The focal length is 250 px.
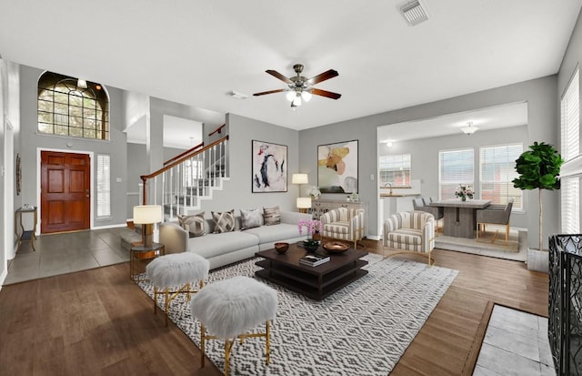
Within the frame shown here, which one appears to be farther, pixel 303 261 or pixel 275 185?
pixel 275 185

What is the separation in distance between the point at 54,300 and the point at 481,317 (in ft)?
14.5

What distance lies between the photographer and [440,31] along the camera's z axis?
104 inches

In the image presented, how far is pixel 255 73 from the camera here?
143 inches

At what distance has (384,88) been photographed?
425cm

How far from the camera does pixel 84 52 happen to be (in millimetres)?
3045

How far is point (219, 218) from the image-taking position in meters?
4.45

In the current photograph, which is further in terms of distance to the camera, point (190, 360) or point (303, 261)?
point (303, 261)

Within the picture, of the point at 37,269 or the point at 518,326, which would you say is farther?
the point at 37,269

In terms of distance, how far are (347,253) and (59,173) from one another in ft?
25.2

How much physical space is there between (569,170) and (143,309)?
14.1 ft

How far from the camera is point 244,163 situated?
19.3 ft

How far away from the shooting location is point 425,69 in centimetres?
353

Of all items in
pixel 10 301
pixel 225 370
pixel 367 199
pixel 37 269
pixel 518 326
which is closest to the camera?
pixel 225 370

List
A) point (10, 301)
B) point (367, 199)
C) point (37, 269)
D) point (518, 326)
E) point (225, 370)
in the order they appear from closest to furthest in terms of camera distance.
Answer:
point (225, 370)
point (518, 326)
point (10, 301)
point (37, 269)
point (367, 199)

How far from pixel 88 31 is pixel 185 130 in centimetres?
472

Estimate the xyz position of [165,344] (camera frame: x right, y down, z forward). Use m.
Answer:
(-1.01, 1.26, 2.05)

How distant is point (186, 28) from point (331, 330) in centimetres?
324

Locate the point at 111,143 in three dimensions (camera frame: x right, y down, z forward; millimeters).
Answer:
(-5230, -1298, 7406)

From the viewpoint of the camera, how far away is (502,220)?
17.2 ft

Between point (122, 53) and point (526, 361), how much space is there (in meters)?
4.89

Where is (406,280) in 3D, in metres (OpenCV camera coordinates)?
(1.52, 1.21, 3.32)

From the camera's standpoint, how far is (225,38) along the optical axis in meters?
2.78
